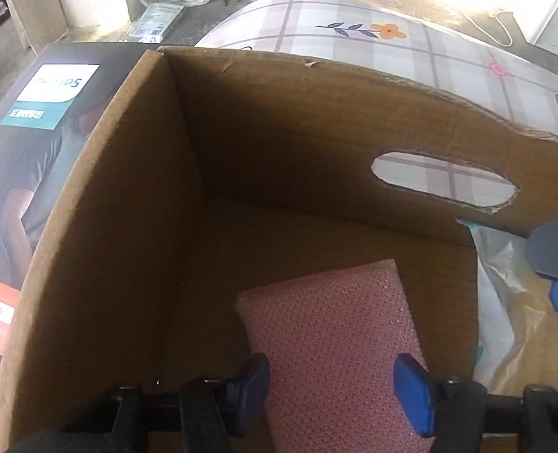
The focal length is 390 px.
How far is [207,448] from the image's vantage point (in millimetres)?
66

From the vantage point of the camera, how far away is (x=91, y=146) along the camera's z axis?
0.384ft

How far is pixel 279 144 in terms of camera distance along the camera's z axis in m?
0.179

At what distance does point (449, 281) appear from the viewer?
0.695ft

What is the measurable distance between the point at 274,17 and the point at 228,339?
31.6 centimetres

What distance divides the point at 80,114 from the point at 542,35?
1562 millimetres

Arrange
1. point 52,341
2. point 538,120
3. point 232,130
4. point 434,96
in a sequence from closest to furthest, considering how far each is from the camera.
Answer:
point 52,341
point 434,96
point 232,130
point 538,120

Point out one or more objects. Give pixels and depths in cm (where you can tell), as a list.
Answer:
- open cardboard box (121, 229): 13.5 cm
- clear plastic bag (534, 333)
- dark printed carton (18, 152): 32.6 cm
- checked tablecloth (431, 49): 32.9 cm

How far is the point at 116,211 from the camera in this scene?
5.16 inches

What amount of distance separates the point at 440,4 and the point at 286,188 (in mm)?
1453

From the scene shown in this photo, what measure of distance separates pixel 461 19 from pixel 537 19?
32.0cm

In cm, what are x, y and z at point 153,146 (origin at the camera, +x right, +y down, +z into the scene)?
(-5.1, -3.3, 14.9)

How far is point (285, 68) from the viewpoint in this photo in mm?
141

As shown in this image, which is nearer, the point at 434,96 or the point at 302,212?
the point at 434,96

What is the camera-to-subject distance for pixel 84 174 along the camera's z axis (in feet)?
0.367

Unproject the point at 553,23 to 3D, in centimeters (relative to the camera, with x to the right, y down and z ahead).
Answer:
(99.4, -82.9, 104.4)

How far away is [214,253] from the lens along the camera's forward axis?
218mm

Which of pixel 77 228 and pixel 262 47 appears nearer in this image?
pixel 77 228
